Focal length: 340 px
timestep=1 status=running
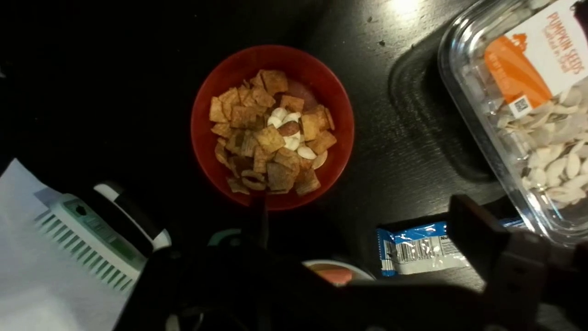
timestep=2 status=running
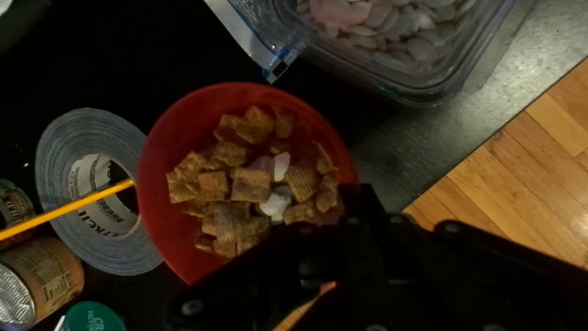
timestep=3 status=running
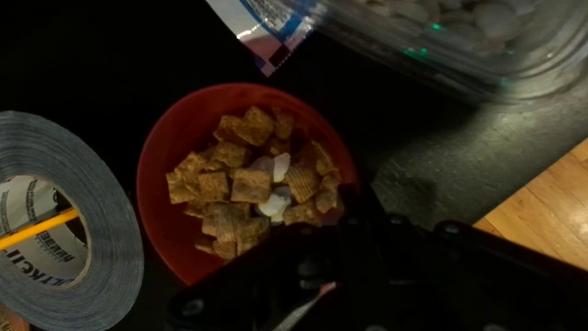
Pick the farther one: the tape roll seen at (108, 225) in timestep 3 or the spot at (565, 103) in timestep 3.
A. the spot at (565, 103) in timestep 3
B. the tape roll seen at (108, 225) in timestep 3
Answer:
B
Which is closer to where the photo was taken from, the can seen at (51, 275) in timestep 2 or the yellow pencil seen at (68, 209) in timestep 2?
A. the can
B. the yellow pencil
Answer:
B
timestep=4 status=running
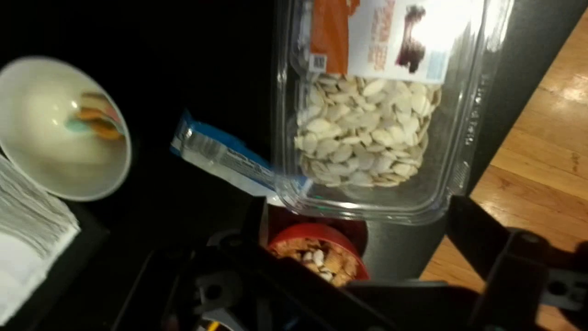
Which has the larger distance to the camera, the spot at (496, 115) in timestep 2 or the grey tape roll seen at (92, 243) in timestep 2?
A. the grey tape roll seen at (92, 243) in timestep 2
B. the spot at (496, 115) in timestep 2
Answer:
A
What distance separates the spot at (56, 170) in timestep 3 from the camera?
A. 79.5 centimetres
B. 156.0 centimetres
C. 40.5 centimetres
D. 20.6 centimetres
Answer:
D
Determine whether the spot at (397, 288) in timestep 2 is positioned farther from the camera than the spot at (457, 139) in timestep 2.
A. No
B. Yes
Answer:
A
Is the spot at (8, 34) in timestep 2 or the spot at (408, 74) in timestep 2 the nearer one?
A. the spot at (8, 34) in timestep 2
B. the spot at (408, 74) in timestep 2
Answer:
B
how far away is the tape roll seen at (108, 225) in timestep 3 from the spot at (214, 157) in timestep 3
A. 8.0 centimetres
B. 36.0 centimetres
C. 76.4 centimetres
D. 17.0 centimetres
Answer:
A
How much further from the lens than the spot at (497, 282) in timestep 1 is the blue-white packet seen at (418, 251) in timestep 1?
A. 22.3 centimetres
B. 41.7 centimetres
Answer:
A
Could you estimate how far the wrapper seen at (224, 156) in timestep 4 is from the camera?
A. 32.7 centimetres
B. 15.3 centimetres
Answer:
A
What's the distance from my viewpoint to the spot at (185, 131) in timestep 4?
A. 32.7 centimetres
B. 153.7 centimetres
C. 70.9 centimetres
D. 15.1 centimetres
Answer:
A
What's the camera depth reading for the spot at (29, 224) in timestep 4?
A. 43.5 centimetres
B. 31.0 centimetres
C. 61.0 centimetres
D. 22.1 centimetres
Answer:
B
